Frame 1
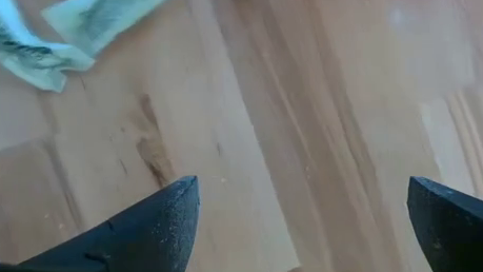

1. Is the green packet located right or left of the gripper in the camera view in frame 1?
left
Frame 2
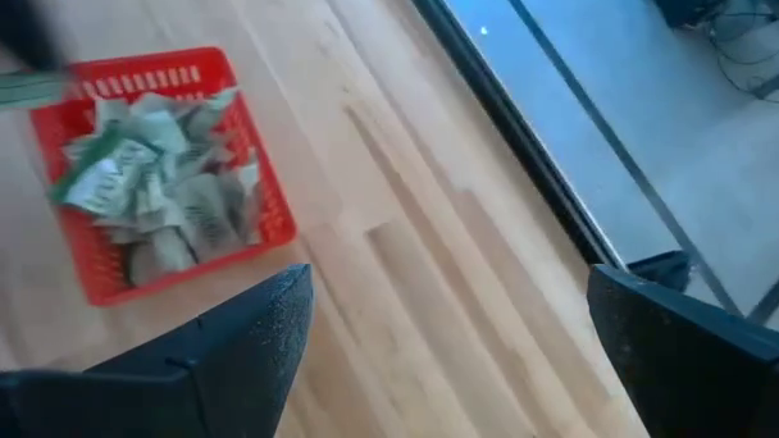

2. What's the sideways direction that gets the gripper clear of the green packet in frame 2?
right
